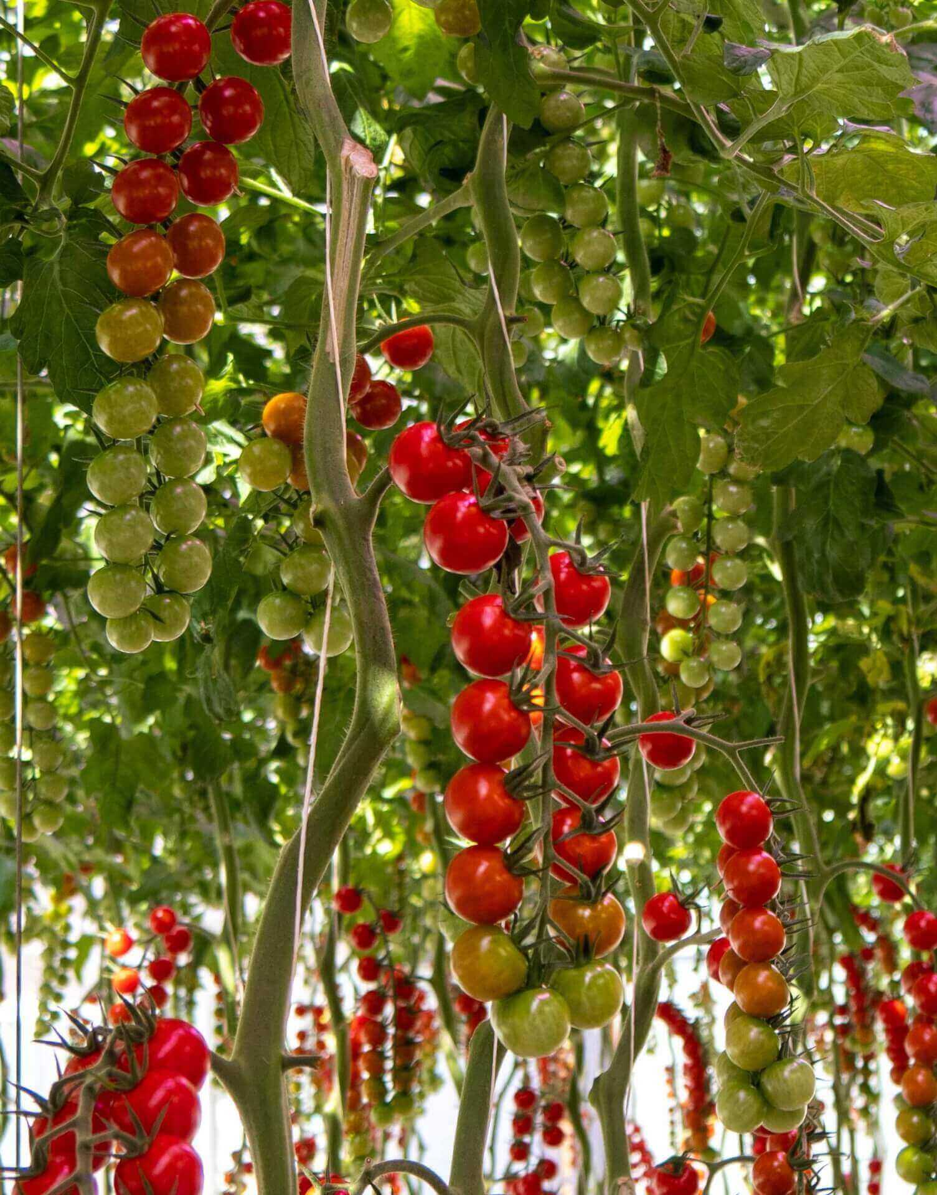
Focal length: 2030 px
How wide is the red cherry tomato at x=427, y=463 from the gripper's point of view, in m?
I'd put it at 0.031 m.

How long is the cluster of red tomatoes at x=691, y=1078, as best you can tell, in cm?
About 18.9 cm.

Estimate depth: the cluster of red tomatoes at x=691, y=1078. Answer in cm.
About 258.8 cm from the camera.

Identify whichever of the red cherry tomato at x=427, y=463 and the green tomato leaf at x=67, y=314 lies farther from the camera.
The green tomato leaf is the more distant one.

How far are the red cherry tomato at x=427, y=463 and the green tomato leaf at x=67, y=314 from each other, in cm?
Roughly 23.3 cm in a straight line.

